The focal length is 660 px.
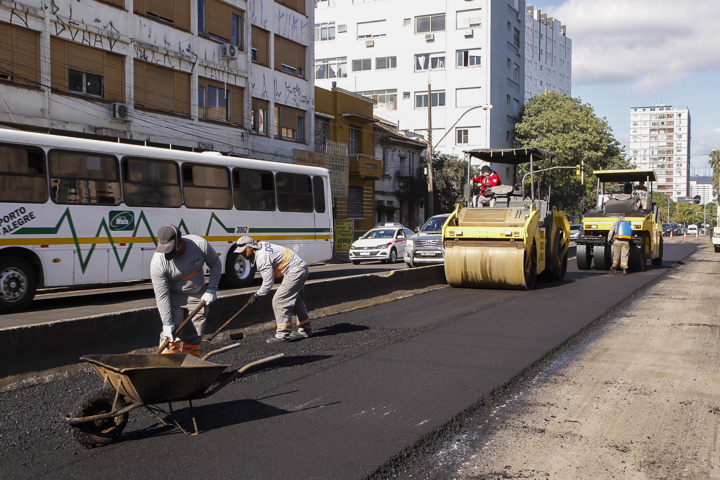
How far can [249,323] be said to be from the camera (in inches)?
386

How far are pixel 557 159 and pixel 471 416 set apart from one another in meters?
50.2

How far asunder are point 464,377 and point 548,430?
1595 millimetres

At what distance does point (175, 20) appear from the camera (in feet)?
80.8

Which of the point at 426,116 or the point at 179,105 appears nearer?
the point at 179,105

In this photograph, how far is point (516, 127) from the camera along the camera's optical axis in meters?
55.8

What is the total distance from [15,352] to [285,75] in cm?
2557

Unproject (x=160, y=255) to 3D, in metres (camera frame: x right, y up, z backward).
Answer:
(-1.92, -0.15, -6.38)

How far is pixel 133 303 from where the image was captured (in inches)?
492

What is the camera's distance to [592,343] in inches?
338

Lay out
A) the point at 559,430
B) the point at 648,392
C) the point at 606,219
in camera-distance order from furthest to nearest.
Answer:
the point at 606,219, the point at 648,392, the point at 559,430

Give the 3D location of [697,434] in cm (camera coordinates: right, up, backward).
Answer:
(260, -149, -505)

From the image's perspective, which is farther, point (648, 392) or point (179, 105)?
point (179, 105)

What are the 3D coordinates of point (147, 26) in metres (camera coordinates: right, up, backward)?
(-7.45, 7.46, -23.30)

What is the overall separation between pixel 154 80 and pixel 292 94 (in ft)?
28.2

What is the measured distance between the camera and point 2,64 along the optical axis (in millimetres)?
18709

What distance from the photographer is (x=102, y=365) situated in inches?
185

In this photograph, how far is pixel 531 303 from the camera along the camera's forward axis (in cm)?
1205

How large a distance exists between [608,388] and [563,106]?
165 feet

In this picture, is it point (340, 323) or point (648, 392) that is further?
point (340, 323)

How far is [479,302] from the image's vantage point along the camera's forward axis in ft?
40.4

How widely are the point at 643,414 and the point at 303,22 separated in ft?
97.4

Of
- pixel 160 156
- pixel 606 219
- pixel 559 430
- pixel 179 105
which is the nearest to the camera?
pixel 559 430
